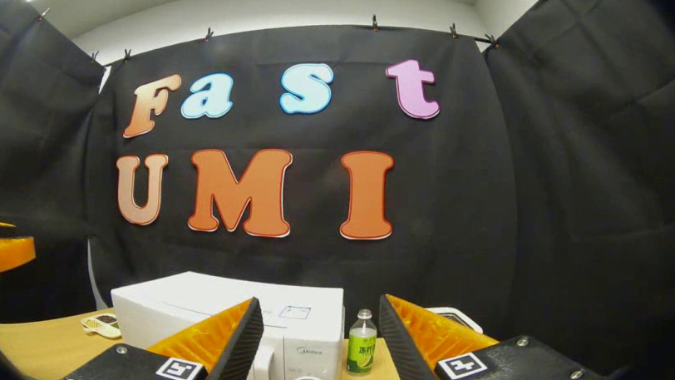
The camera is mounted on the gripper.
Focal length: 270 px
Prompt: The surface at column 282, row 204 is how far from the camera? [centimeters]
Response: Around 77.5 centimeters.

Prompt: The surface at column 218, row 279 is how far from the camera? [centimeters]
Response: Around 57.2 centimeters.

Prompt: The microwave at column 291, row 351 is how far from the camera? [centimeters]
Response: Around 30.2 centimeters.

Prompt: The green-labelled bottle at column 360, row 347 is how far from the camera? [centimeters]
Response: Around 48.8 centimeters.

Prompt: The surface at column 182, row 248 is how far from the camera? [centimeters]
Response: Around 75.8 centimeters.

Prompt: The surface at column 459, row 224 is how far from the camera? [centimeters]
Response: Around 77.0 centimeters.

